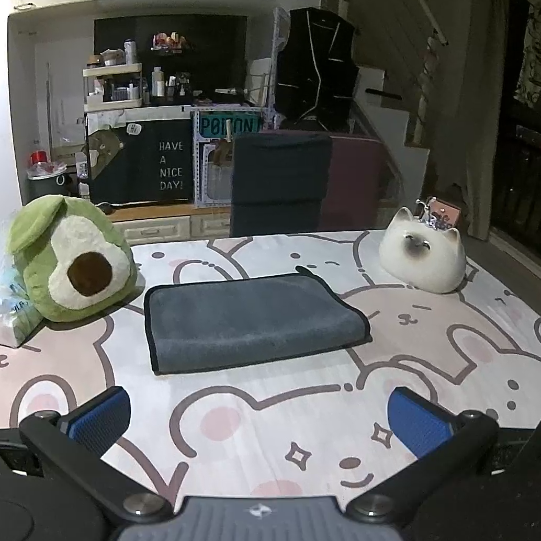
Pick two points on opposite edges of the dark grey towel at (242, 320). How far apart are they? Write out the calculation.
Physical size ≈ 29.5 cm
Opposite edges: (146, 332), (352, 307)
Size in the image = sqrt((352 - 146)^2 + (332 - 307)^2) = 208 px
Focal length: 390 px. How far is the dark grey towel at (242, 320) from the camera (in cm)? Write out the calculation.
Depth = focal length * physical size / size in the image = 390 * 29.5 / 208 = 55.3 cm
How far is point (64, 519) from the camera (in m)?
0.051
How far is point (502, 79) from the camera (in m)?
2.219
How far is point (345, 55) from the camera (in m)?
1.854
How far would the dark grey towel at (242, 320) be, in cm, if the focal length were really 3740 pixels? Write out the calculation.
Depth = focal length * physical size / size in the image = 3740 * 29.5 / 208 = 530.4 cm
